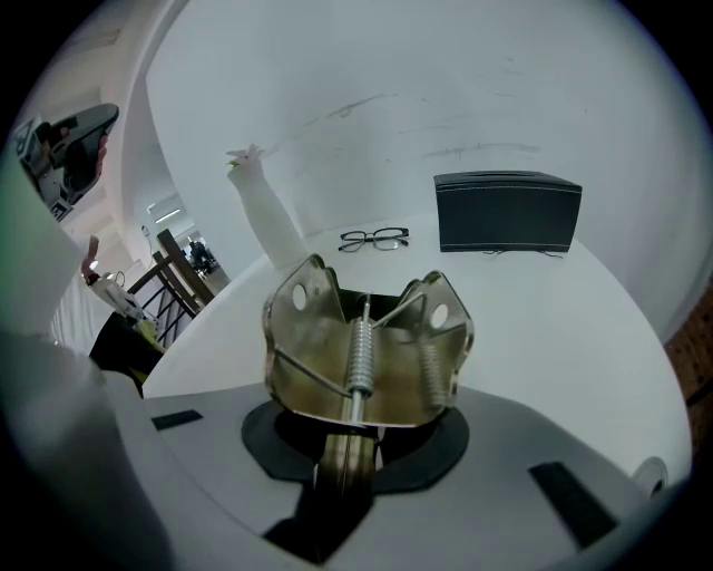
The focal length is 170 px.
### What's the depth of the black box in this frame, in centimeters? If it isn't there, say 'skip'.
15.8

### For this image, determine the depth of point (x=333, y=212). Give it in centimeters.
43.8

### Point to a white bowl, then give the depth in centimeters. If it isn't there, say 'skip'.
skip

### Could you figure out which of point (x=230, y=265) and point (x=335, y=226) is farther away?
point (x=230, y=265)

